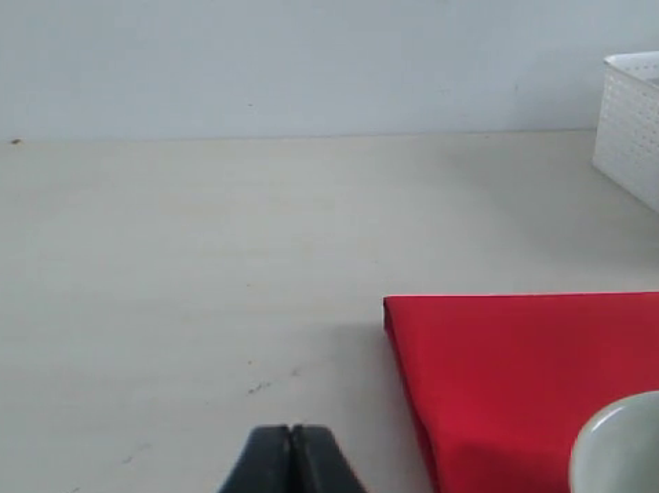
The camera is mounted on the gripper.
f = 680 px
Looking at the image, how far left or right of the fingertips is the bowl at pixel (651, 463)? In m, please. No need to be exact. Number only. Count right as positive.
0.15

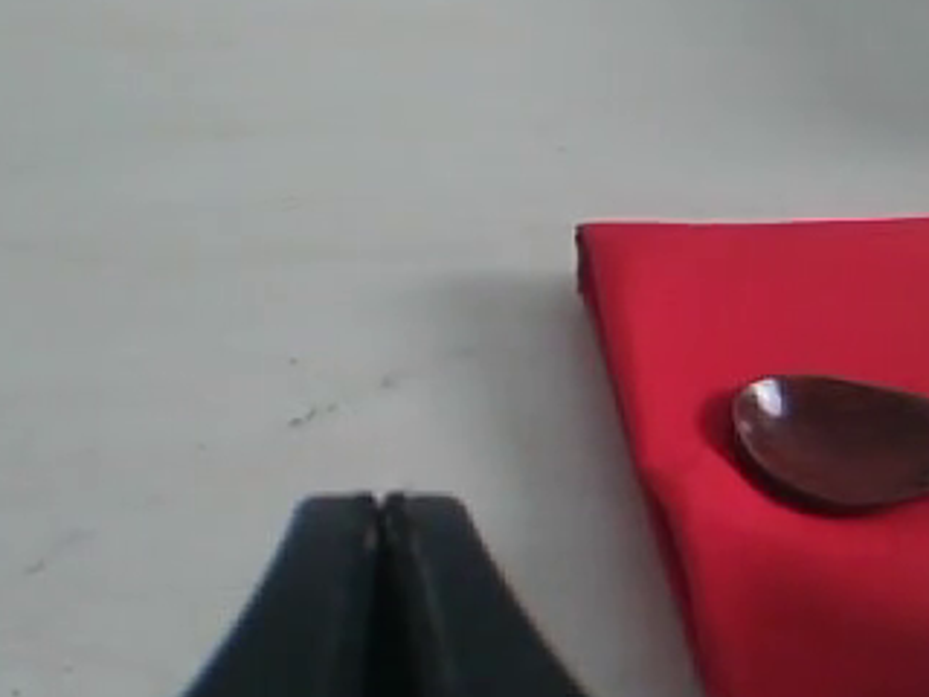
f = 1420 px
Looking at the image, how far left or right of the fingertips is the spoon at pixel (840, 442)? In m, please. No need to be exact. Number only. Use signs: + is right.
0.11

